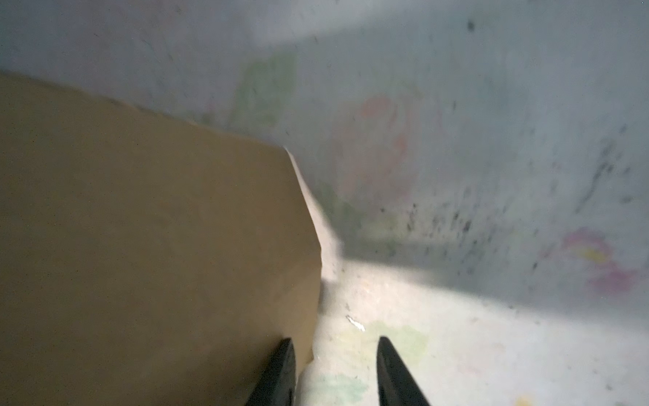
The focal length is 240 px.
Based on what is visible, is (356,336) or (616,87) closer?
(616,87)

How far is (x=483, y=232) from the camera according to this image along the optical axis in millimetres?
101

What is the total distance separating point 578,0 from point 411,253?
10.0 centimetres

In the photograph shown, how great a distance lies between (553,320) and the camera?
0.10m

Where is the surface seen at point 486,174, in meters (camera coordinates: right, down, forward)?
(0.065, -0.011, 0.097)

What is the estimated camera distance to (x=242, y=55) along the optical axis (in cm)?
12.8

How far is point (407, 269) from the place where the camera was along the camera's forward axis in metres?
0.12

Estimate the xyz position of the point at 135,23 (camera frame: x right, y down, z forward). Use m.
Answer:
(-0.110, -0.098, 0.151)

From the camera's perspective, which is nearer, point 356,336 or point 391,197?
point 391,197

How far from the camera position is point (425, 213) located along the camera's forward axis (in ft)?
0.36

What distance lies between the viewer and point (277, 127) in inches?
5.06

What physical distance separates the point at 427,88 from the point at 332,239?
0.08 m

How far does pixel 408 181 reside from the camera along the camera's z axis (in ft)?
0.36

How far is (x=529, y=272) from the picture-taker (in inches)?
3.84

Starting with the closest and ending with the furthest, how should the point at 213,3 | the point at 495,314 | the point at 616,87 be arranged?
1. the point at 616,87
2. the point at 495,314
3. the point at 213,3

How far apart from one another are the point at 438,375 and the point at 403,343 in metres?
0.02

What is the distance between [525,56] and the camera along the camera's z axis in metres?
0.09

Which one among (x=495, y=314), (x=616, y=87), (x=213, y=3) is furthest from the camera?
(x=213, y=3)

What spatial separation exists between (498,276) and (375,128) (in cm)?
7.9

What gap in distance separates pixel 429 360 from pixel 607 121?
0.12 metres

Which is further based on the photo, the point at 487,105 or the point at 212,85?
the point at 212,85

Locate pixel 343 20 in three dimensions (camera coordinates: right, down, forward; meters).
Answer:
(0.008, -0.073, 0.108)

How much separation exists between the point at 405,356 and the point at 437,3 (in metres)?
0.15
